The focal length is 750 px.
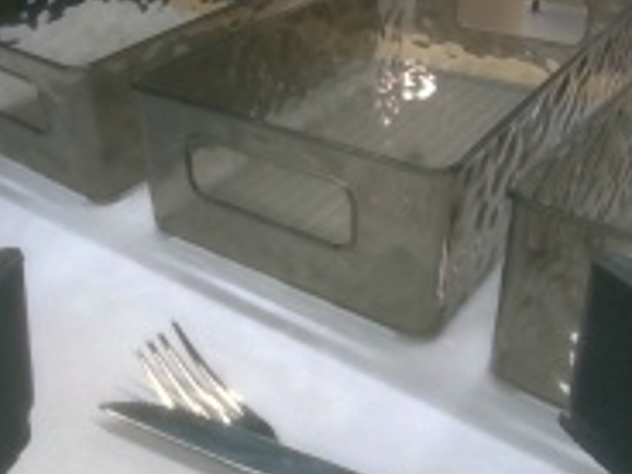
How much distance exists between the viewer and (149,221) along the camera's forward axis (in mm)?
369

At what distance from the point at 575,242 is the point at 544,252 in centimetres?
1.2

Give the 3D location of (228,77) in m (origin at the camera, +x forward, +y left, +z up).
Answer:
(0.378, 0.045, 0.081)

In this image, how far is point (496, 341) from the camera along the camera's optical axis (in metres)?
0.272

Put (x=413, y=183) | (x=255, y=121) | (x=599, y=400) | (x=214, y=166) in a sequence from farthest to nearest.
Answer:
1. (x=214, y=166)
2. (x=255, y=121)
3. (x=413, y=183)
4. (x=599, y=400)

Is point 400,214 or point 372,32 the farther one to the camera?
point 372,32

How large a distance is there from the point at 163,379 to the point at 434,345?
0.343 feet

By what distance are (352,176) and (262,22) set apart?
0.153m

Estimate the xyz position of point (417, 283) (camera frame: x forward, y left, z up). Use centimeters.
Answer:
(28.0, -3.6, -1.7)

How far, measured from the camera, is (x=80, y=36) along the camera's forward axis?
1.661 ft

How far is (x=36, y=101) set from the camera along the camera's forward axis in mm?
371

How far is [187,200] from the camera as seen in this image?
1.097 feet

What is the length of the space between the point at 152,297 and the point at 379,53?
267 millimetres

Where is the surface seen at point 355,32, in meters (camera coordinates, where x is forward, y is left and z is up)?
(0.470, -0.023, 0.127)

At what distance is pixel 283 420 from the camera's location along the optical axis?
0.262 metres

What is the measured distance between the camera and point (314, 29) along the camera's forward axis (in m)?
0.430

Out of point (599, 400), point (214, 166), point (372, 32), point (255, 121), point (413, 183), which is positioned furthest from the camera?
point (372, 32)

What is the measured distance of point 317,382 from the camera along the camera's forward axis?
27.7 cm

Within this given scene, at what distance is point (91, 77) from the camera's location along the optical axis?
34.3cm

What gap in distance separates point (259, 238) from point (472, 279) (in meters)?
0.088

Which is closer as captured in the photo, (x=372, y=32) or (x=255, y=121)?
(x=255, y=121)

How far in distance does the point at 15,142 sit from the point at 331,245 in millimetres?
215

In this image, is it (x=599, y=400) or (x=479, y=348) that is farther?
(x=479, y=348)
